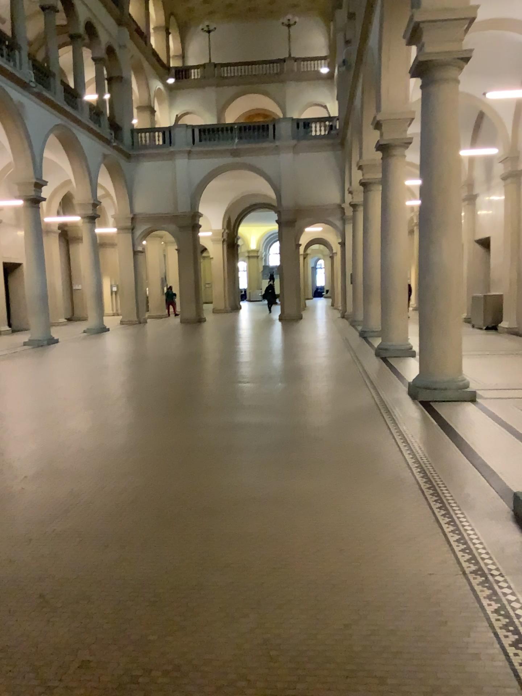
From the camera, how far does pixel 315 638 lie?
250 centimetres

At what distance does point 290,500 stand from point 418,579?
127cm

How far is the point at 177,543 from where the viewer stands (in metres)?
3.45

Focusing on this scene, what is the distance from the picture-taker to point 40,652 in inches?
96.4

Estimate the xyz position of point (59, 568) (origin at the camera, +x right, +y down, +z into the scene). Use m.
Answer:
(-1.11, 1.26, 3.20)

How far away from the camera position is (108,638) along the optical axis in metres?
2.53

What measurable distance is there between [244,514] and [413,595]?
1.35 m

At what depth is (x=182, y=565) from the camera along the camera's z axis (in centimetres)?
319

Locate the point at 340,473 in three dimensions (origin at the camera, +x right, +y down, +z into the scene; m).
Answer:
(0.63, 1.05, 4.56)

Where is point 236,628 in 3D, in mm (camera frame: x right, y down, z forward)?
(-105, 1296, 2596)

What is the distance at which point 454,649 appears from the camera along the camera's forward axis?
7.89 feet

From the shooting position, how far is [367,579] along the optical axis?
298 cm

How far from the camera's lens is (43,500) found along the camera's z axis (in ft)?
13.6

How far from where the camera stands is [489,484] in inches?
163
